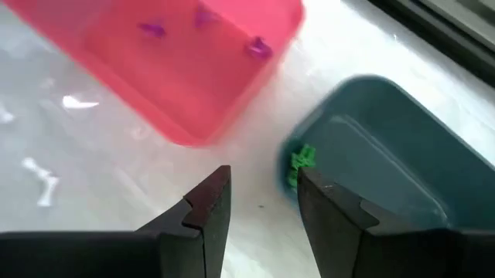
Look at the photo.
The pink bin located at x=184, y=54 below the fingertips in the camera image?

No.

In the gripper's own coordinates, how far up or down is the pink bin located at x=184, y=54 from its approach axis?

Up: 0.046 meters.

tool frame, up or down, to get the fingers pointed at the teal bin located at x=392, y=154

Down.

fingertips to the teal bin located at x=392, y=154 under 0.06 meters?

No.

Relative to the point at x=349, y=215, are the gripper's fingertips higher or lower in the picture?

Higher.

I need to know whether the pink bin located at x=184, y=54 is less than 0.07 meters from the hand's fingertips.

No.

